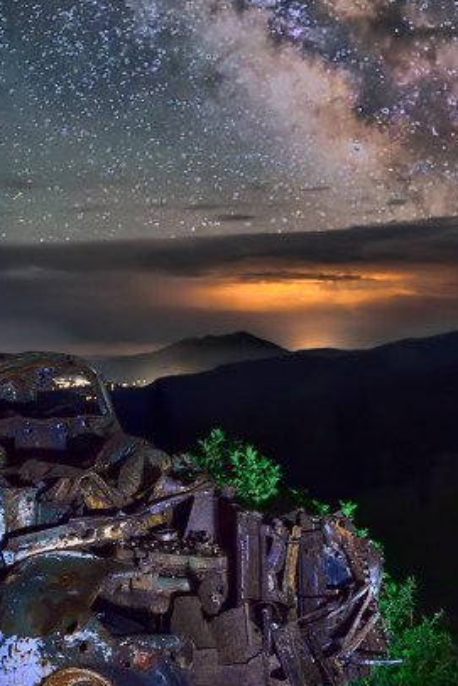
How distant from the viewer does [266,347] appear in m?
58.2

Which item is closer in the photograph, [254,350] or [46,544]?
[46,544]

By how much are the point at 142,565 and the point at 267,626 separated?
31.1 inches

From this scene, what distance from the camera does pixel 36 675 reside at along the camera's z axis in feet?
15.3

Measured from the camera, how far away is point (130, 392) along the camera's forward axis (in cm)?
4916

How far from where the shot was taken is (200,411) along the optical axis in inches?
1367

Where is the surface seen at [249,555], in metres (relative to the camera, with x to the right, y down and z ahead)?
(0.08, 1.20, 5.28)

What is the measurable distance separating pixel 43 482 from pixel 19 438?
5.29ft

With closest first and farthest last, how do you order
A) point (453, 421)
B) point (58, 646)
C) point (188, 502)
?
1. point (58, 646)
2. point (188, 502)
3. point (453, 421)

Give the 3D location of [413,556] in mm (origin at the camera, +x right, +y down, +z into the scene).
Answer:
(2974, 3464, 15665)

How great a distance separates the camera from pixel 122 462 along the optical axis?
6.00 m

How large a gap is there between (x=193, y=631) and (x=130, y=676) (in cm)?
59

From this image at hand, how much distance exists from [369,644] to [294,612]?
1.09 m

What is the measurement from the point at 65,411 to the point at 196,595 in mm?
2522

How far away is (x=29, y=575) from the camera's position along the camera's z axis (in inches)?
195

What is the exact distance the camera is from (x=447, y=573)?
14.8 m

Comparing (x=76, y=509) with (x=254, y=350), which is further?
(x=254, y=350)

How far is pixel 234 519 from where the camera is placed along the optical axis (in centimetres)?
534

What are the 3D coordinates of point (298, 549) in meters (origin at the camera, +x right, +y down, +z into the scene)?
(0.40, 1.26, 5.74)

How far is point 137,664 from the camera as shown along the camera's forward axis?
4.70m

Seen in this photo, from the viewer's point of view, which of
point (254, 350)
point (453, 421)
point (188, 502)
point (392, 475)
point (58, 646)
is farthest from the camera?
point (254, 350)

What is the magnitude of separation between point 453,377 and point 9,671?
29974 millimetres
